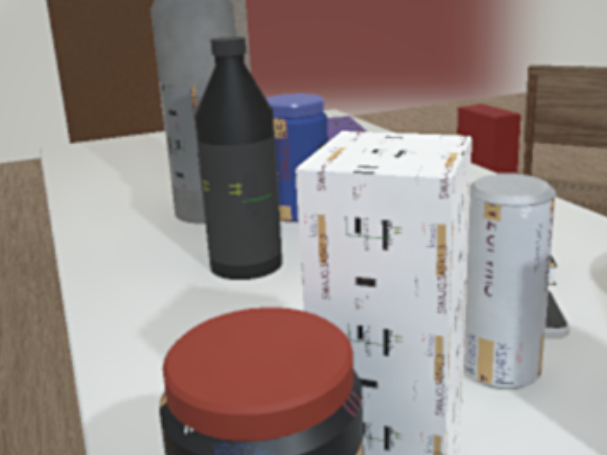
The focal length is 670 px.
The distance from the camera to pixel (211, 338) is 284 mm.
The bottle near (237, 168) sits 572 mm from the camera.
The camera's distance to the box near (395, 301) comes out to 298 mm.
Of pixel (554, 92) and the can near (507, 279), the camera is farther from pixel (554, 92).
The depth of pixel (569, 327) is 494 mm.
